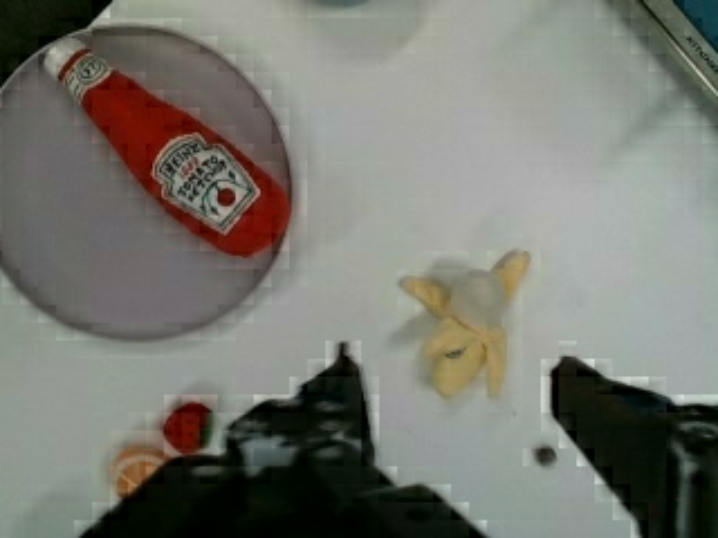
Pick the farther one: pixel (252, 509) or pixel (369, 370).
Pixel (369, 370)
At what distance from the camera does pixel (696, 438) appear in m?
0.124 meters
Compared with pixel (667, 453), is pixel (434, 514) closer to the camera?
Yes
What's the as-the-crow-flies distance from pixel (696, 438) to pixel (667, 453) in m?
0.007 meters
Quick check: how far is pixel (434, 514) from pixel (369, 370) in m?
0.485 meters
